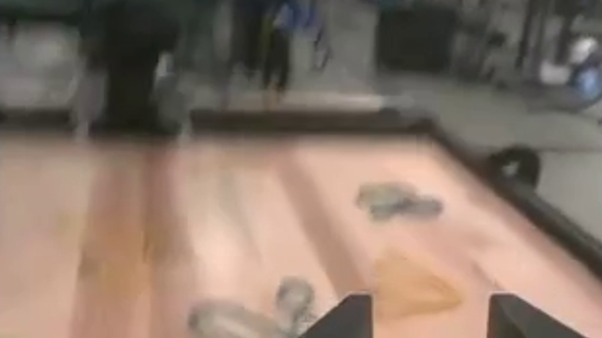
Question: The spot at 42,211 from the spot at 516,315, distance? (in inches) Reply in plain English.
Answer: They're about 20.2 inches apart.

Question: Which object has the greater depth, the spot at 42,211 or the spot at 558,53? Reply in plain English.
Answer: The spot at 558,53, by depth.

Question: Based on this photo, what's the distance between the spot at 139,167 and the spot at 114,47? (in inches) Reply in plain English.
Answer: Roughly 5.6 inches in a straight line.

Question: What's the camera depth reading for the spot at 114,47? (in inches) Reply in plain English.
Answer: It's roughly 27.7 inches from the lens.

Question: Depth estimate for the spot at 139,167, please. (in inches) Reply in plain English.
Answer: Roughly 25.5 inches.

